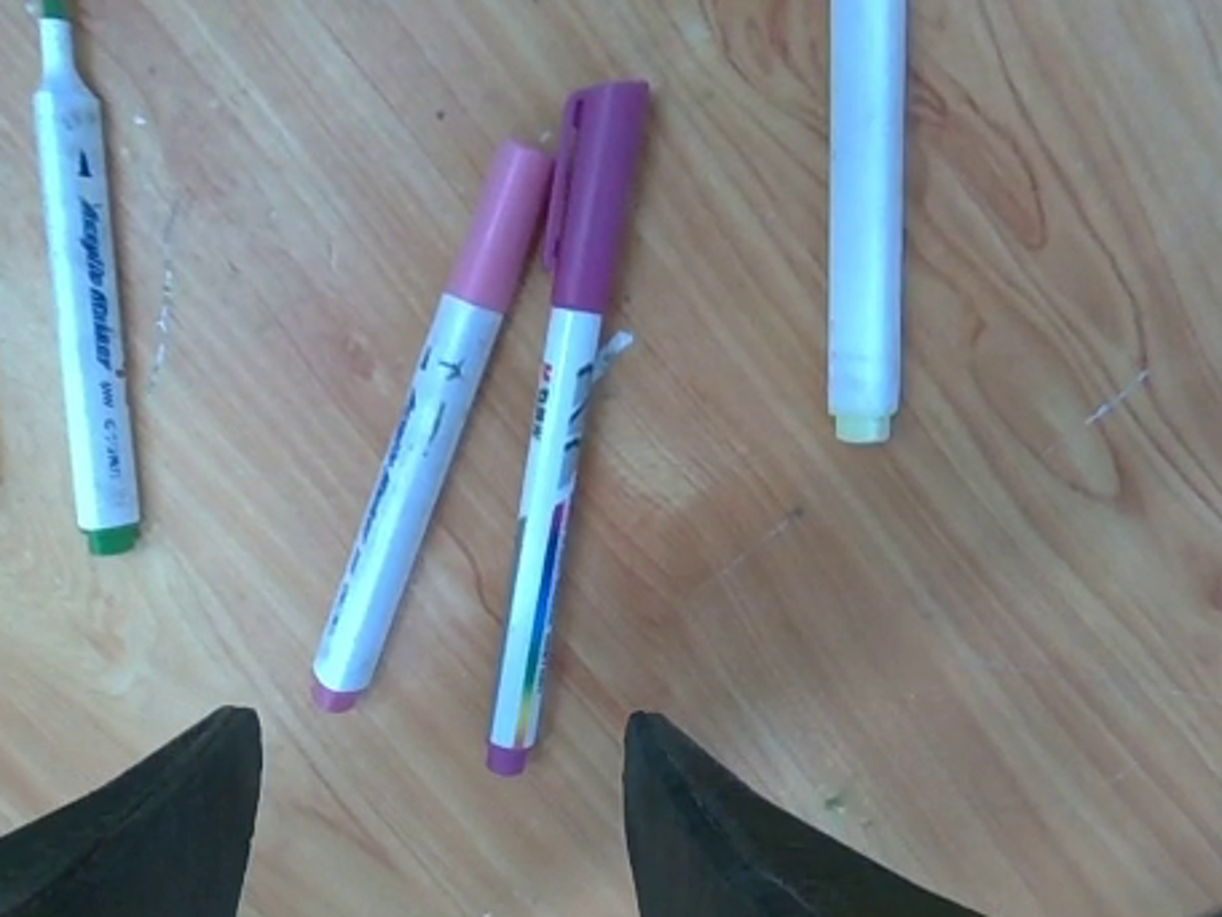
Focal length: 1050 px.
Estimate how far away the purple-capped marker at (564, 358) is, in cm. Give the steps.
Actual size ≈ 13.9 cm
Edges: (495, 771), (610, 83)
Apparent size = √((610 − 495)² + (771 − 83)²) = 698 px
Depth = focal length × actual size ÷ apparent size = 1050 × 13.9 ÷ 698 = 20.9 cm
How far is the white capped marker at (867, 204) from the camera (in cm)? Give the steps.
Actual size ≈ 1.3 cm
Edges: (830, 204), (905, 205)
Apparent size = √((905 − 830)² + (205 − 204)²) = 75 px
Depth = focal length × actual size ÷ apparent size = 1050 × 1.3 ÷ 75 = 18.2 cm
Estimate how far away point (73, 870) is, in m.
0.09
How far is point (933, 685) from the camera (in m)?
0.22
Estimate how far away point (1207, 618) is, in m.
0.21
